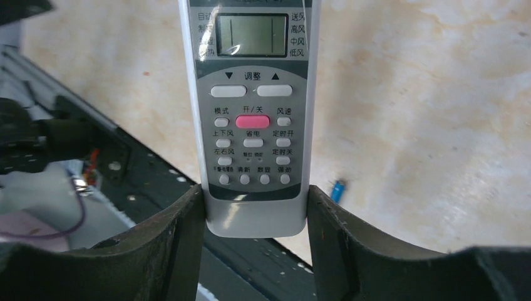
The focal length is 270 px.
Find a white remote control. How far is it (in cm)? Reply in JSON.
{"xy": [251, 37], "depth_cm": 10.2}
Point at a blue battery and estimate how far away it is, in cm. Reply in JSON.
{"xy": [338, 189], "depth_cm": 25.7}
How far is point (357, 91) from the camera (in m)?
0.25
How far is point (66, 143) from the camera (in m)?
0.38
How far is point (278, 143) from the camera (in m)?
0.12
